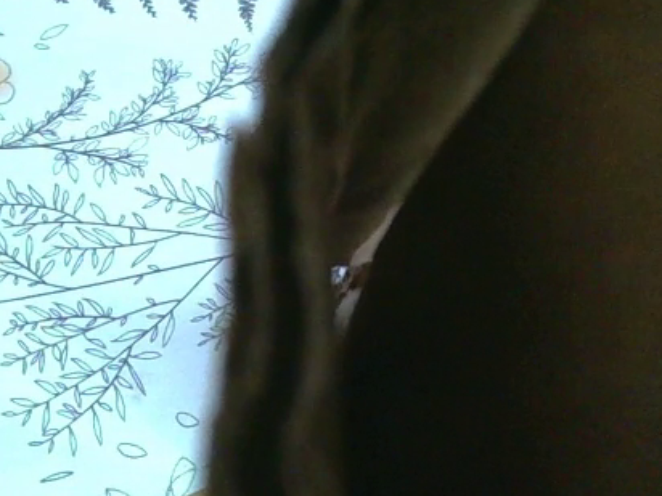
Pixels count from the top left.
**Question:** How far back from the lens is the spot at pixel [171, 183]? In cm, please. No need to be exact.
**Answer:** Roughly 18 centimetres

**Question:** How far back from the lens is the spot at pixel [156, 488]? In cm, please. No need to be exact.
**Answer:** Roughly 16 centimetres

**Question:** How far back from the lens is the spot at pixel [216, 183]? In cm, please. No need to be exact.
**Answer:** Roughly 18 centimetres

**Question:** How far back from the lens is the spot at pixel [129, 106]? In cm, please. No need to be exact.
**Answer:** Roughly 19 centimetres

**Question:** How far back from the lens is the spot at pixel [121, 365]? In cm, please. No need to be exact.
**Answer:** Roughly 16 centimetres

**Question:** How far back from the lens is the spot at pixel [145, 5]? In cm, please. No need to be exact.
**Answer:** Roughly 20 centimetres

